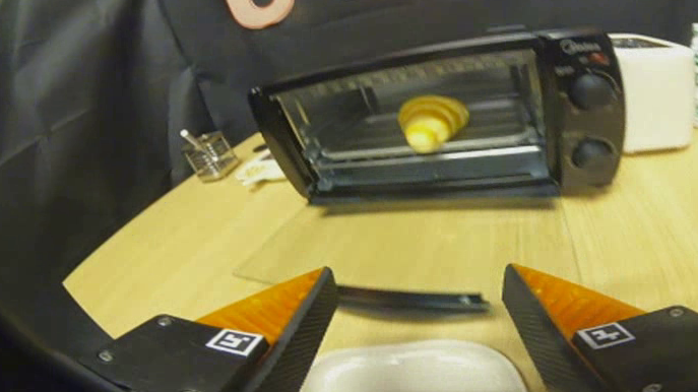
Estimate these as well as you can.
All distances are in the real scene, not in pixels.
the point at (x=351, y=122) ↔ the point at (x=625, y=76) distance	352 millimeters.
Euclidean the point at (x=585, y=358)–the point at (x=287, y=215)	400 millimeters.
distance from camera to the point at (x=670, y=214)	183 millimeters.
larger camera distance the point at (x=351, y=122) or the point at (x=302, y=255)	The point at (x=351, y=122).
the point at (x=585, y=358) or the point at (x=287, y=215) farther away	The point at (x=287, y=215).
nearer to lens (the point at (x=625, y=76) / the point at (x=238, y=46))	The point at (x=625, y=76).
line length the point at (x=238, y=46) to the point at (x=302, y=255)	886 millimeters.
